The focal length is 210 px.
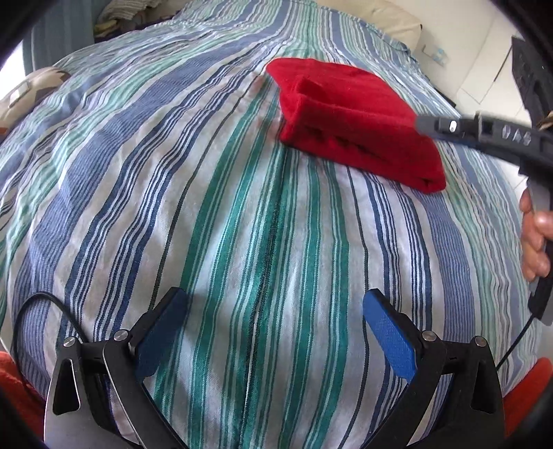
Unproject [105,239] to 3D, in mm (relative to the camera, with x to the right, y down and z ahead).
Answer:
(-96, 6, 94)

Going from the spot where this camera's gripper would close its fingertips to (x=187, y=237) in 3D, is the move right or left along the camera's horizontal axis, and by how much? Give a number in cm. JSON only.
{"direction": "left", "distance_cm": 4.5}

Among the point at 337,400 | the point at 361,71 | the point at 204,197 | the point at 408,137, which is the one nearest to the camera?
the point at 337,400

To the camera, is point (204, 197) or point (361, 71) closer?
point (204, 197)

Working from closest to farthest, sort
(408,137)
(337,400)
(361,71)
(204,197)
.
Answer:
1. (337,400)
2. (204,197)
3. (408,137)
4. (361,71)

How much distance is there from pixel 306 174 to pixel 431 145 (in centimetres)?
13.1

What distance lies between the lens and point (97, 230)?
0.314 ft

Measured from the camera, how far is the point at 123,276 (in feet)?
0.290

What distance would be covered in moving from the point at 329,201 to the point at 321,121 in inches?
2.56

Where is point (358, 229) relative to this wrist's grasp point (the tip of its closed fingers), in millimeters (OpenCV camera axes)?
(58, -35, 7)

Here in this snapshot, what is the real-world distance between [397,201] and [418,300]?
0.085 meters

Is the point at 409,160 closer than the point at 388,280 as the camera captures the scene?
No

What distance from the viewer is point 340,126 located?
0.149 meters

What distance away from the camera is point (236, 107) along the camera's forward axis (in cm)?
17.7

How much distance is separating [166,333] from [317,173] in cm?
14.1

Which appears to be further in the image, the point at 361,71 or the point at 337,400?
the point at 361,71

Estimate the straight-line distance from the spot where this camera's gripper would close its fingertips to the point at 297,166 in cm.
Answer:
8.6

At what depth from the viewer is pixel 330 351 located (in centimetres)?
9.5

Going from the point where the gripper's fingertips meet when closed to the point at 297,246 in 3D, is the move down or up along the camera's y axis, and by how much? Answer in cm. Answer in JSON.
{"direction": "up", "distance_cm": 2.6}

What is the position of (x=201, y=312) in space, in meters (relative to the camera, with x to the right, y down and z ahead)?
(-0.034, 0.039, 0.093)

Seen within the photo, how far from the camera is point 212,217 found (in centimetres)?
11.6

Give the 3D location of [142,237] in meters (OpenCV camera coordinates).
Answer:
(-0.071, 0.004, 0.101)

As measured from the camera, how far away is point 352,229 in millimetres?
136

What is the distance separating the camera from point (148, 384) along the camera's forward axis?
68 millimetres

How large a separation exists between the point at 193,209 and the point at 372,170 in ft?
0.482

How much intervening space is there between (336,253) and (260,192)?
0.060 meters

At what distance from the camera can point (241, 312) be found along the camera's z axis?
0.317 ft
